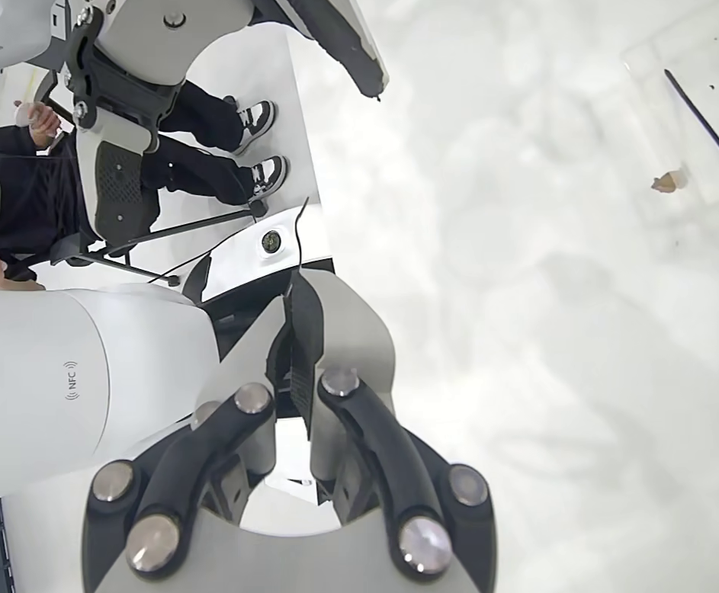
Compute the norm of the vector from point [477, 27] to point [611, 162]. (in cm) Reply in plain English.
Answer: Somewhere around 13.9 cm.
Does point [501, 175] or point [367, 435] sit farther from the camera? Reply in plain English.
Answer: That's point [501, 175].
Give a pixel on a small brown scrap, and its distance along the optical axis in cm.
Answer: [671, 181], 22.2 cm
